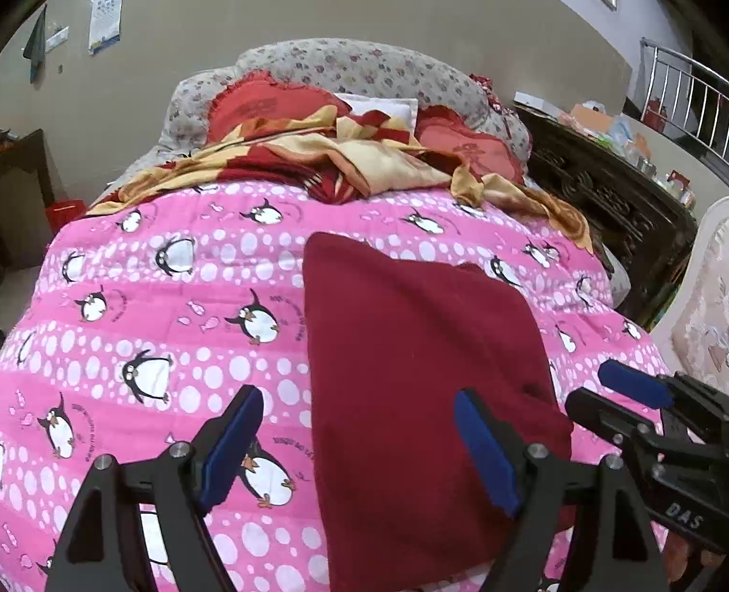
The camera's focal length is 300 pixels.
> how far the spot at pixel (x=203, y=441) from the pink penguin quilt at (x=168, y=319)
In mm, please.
215 mm
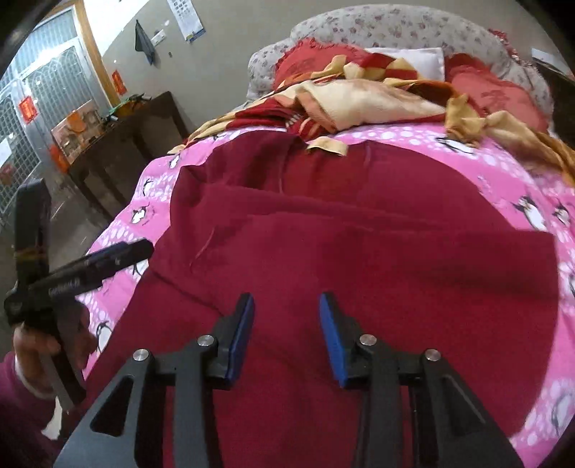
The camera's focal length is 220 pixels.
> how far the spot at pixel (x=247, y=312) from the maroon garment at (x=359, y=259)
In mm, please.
98 mm
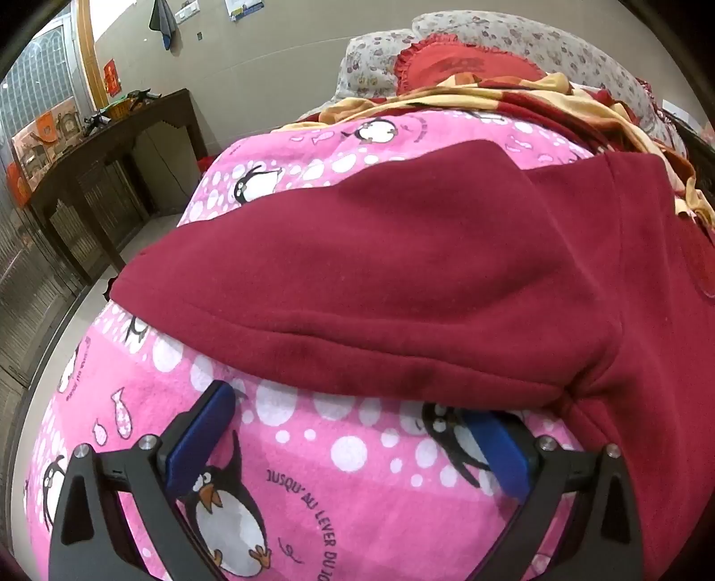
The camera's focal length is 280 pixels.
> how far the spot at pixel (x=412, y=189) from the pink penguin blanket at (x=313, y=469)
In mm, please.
130 mm
